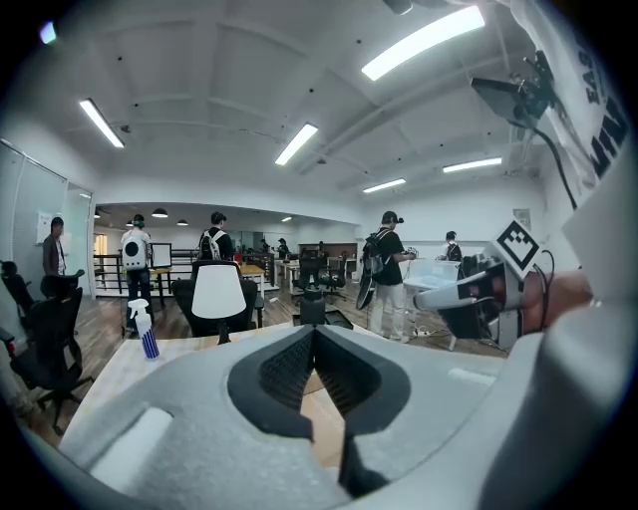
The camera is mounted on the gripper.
Would point (x=259, y=183) be more than 7 metres from the camera in this shot? (Y/N) N
Of the two, point (x=354, y=291) and point (x=290, y=232), which is closest to the camera? point (x=354, y=291)
Guess how far point (x=261, y=125) is from the lens. (in m) 2.39
From where this photo was taken, how far away is point (x=318, y=212) (m)? 4.42
